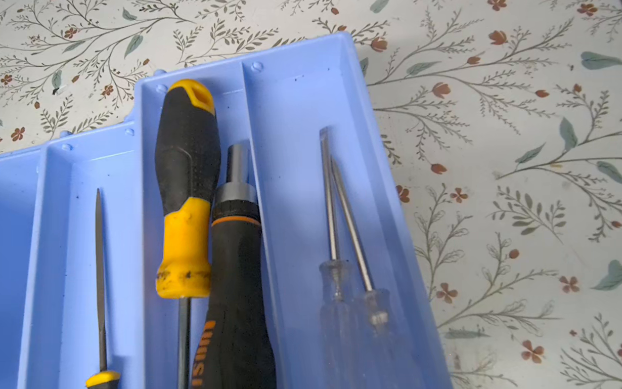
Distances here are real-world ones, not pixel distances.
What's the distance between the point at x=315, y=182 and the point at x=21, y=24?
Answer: ~46.8 cm
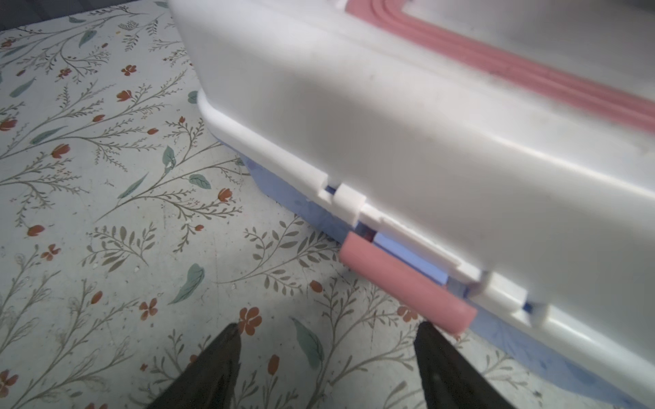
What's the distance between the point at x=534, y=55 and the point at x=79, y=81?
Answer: ~38.8 cm
